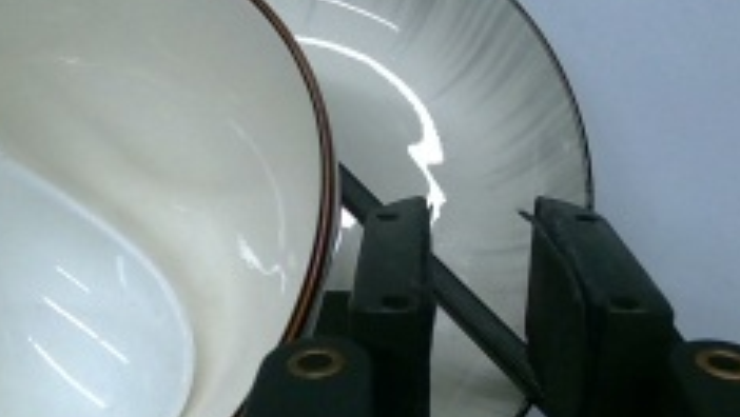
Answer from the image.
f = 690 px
Question: Can you tell how far point [52, 285] is from the camera?
A) 13.9 centimeters B) 29.1 centimeters C) 60.7 centimeters D) 126.8 centimeters
Answer: A

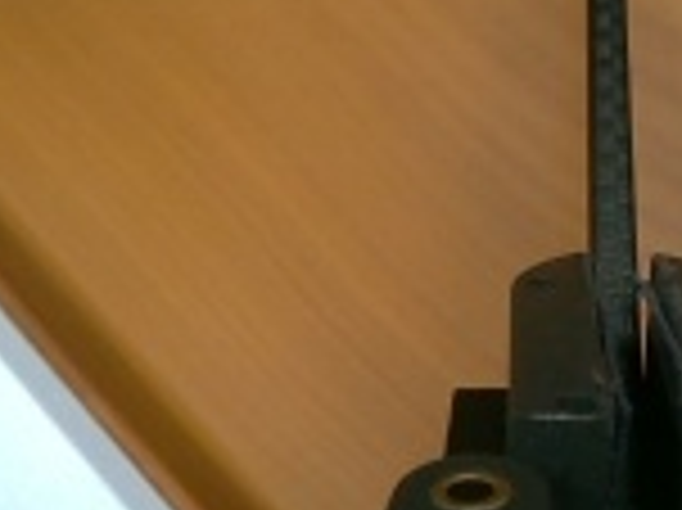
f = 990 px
Question: Can you tell how far point [24, 164] is from the camera?
A) 17.1 centimeters B) 8.9 centimeters
Answer: A

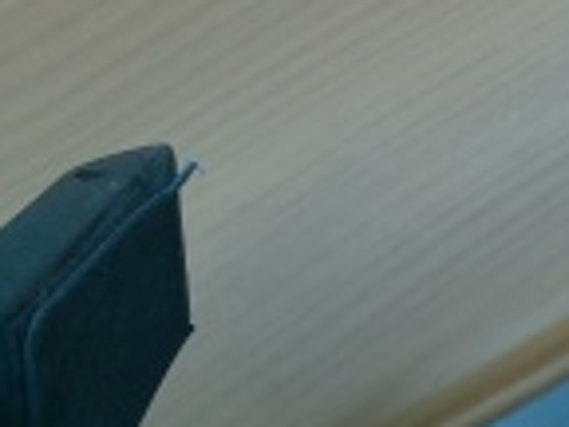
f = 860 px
Question: Can you tell how far point [223, 262] is from the camera?
A) 14.3 centimeters B) 6.7 centimeters
Answer: A

